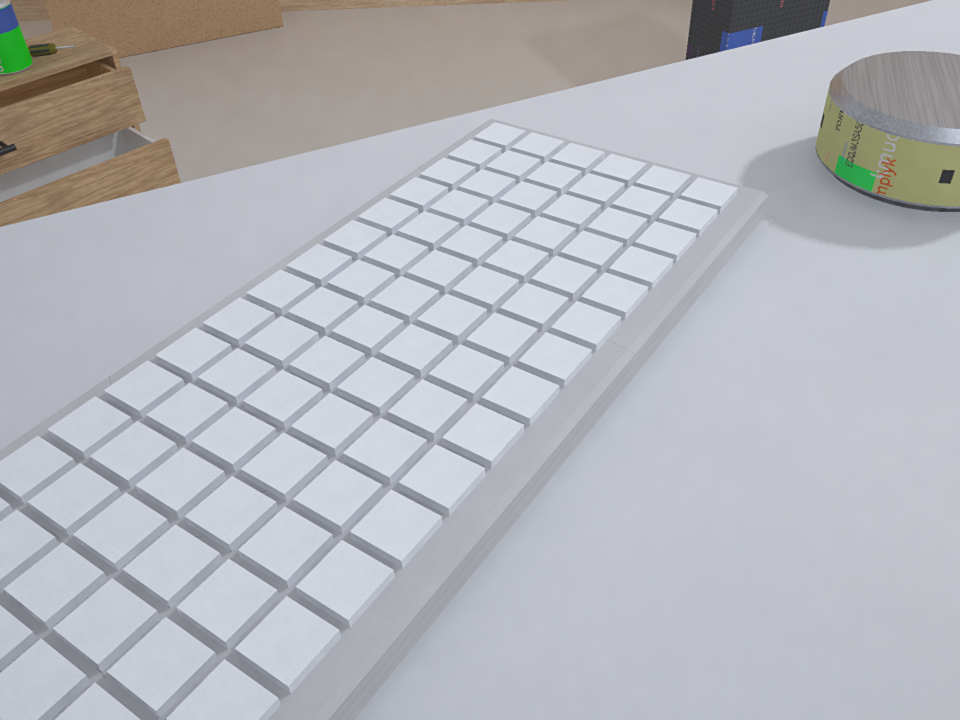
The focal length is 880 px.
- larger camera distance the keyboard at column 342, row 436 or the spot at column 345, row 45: The spot at column 345, row 45
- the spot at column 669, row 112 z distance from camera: 16.7 in
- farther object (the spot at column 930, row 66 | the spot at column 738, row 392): The spot at column 930, row 66
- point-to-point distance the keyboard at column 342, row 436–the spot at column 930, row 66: 11.8 in
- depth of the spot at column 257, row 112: 104.9 in
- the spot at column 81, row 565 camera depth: 8.2 in
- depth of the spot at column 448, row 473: 8.9 in
